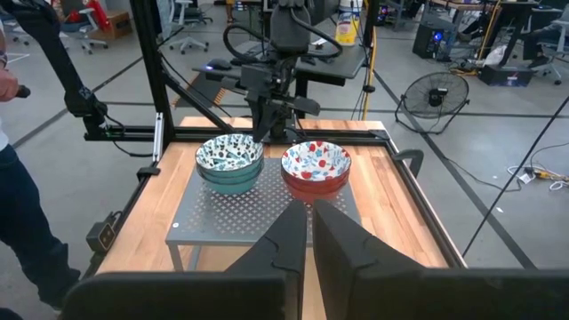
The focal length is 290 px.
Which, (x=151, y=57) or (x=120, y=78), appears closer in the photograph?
(x=151, y=57)

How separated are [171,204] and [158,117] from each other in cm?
31.1

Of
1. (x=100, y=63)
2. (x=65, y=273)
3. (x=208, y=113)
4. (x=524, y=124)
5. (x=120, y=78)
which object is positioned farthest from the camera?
(x=100, y=63)

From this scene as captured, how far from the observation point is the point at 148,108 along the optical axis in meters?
2.983

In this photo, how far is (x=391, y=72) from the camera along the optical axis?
13.668 feet

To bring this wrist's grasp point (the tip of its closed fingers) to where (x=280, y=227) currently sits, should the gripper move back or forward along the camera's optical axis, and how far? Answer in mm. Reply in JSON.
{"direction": "back", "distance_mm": 29}

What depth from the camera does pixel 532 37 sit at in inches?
153.47

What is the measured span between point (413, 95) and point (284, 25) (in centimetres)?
264.6

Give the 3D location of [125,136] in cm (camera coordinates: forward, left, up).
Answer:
(95.4, 51.8, 8.4)

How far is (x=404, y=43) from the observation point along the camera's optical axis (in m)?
5.401

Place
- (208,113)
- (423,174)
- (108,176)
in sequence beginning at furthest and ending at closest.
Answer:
1. (423,174)
2. (108,176)
3. (208,113)

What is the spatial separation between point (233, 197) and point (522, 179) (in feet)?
8.581

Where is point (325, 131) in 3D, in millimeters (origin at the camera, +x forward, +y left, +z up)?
(1014, -157, 108)

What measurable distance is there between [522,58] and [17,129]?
6292mm

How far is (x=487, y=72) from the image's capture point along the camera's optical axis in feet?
12.958

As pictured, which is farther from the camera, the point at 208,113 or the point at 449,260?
the point at 208,113

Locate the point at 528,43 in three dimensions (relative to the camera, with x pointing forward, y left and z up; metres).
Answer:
(3.980, -3.453, 1.656)

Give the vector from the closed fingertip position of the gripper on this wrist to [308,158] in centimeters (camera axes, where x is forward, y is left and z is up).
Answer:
(40.5, -3.7, 2.4)

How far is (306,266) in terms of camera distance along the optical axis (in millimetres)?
603

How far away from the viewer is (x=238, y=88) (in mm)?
528

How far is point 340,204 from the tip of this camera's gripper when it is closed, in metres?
0.427

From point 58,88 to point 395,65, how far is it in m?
4.540

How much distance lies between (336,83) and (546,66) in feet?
15.308

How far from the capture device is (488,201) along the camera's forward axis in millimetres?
2031

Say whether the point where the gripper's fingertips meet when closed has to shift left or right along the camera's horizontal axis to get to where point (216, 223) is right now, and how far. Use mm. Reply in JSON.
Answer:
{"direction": "left", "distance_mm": 119}

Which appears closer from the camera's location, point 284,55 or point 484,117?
point 284,55

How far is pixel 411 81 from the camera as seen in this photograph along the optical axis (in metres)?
3.888
